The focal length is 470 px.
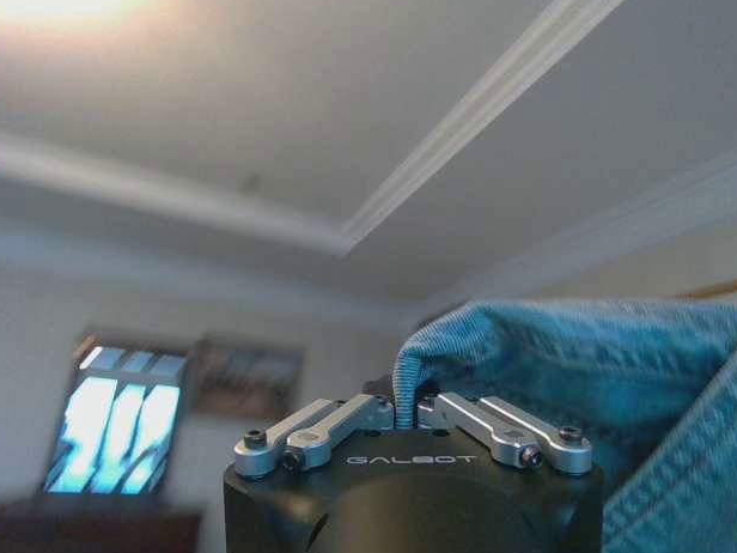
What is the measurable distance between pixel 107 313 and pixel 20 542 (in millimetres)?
1344

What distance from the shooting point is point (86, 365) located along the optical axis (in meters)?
3.014

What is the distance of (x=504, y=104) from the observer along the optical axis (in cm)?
163.9

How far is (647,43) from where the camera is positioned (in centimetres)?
137.6

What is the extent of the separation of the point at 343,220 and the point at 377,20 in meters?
1.384

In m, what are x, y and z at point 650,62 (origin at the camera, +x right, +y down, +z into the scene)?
(0.870, -0.660, 1.443)

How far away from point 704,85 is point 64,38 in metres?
2.133

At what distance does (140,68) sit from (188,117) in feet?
0.915

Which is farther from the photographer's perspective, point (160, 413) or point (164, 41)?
point (160, 413)

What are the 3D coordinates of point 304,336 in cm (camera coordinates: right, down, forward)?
(-49.9, 47.2, 367.9)

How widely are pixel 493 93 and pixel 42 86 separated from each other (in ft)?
5.626

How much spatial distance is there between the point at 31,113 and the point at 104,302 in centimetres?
149.3

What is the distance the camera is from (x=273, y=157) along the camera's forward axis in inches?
86.27

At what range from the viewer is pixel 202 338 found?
335.3 centimetres

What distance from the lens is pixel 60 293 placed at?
3039 millimetres

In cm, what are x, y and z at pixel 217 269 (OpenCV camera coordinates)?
(-105.9, -4.5, 330.4)

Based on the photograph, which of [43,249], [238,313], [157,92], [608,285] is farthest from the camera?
[238,313]

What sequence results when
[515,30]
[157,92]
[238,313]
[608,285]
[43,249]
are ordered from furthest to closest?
[238,313] > [43,249] > [608,285] > [157,92] > [515,30]

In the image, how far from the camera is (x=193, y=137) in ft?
6.797

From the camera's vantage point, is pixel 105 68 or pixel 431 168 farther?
pixel 431 168

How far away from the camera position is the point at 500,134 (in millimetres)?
1801

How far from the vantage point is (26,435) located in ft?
9.178

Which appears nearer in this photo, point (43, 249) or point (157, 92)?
point (157, 92)
